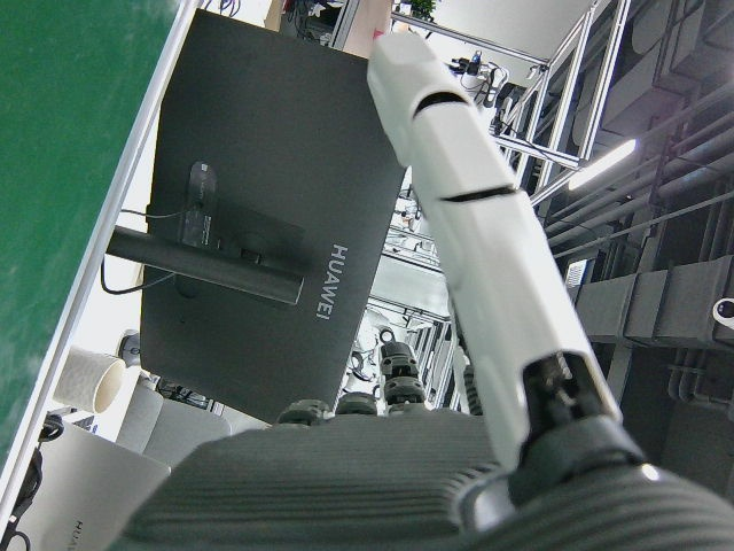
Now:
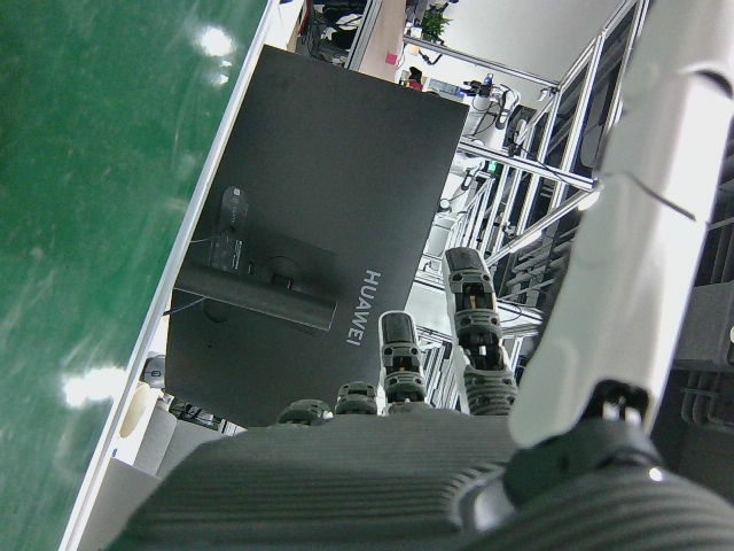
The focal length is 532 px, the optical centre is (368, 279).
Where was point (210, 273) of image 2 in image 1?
[177, 248]
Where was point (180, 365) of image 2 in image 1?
[154, 341]
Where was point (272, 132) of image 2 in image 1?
[237, 107]
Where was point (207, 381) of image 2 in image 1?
[181, 357]
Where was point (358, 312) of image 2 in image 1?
[326, 287]
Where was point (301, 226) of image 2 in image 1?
[268, 201]
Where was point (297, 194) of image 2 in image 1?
[263, 169]
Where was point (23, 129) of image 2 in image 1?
out of view
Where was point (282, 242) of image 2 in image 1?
[250, 218]
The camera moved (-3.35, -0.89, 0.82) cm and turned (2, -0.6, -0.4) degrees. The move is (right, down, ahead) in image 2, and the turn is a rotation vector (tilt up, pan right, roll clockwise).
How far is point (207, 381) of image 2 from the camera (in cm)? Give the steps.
Match in image 1: (181, 357)
Lens distortion: small
With the camera's turn undone = (181, 357) rotated by (-2, 0.6, 0.4) degrees = (186, 374)
Disparity in x = 186 - 207 = -21 px
Pixels from centre = 186 - 368 = -182 px
Depth = (focal length * move right - pixels from centre * move ahead) / disparity = (532 * (-3.35) - (-182) * 0.82) / (-21) = (-1782.2 - (-149.24)) / (-21) = -1632.96 / (-21) = 77.8 cm
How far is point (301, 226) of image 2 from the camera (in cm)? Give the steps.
Match in image 1: (268, 201)
Lens distortion: small
With the camera's turn undone = (268, 201) rotated by (-2, 0.6, 0.4) degrees = (275, 219)
Disparity in x = 275 - 301 = -26 px
Pixels from centre = 275 - 368 = -93 px
Depth = (focal length * move right - pixels from centre * move ahead) / disparity = (532 * (-3.35) - (-93) * 0.82) / (-26) = (-1782.2 - (-76.26)) / (-26) = -1705.94 / (-26) = 65.6 cm
